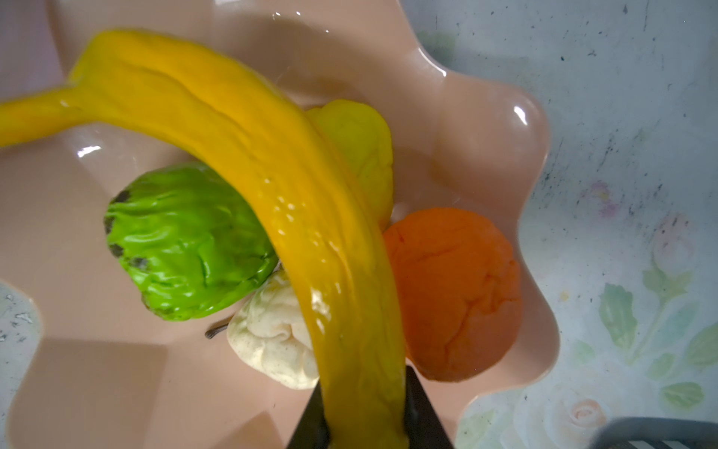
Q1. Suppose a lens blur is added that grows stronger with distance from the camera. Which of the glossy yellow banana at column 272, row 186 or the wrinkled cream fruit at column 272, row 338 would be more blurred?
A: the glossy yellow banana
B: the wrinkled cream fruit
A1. B: the wrinkled cream fruit

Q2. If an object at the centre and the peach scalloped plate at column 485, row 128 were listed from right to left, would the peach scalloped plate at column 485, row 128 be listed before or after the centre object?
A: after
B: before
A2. B: before

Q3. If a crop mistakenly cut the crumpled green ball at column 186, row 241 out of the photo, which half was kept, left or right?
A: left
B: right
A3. B: right

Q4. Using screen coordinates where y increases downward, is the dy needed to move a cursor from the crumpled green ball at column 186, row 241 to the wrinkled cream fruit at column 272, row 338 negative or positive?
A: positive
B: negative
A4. A: positive

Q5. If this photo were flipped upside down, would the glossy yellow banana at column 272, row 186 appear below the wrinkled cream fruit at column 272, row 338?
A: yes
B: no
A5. A: yes

